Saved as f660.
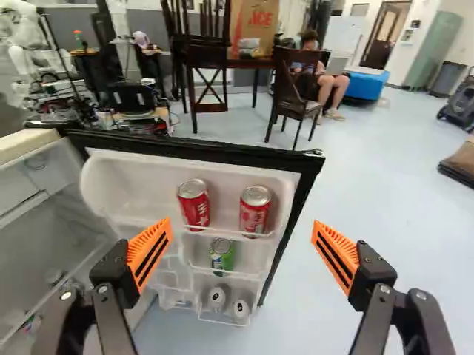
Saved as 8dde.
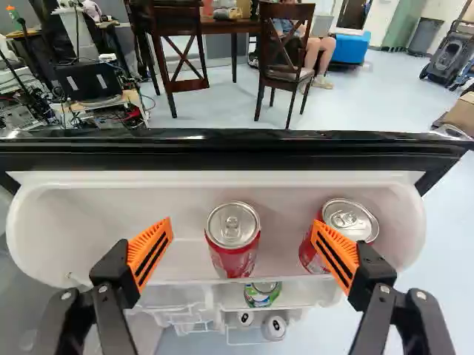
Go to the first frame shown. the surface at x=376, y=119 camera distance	2.948 m
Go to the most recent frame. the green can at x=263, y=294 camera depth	0.293 m
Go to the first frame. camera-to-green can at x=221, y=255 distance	0.427 m
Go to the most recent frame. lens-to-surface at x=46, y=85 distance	1.670 m
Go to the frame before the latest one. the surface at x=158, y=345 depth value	0.681 m
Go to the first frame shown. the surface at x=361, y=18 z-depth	5.417 m
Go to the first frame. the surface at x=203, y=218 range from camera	0.351 m
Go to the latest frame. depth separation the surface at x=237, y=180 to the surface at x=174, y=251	0.075 m
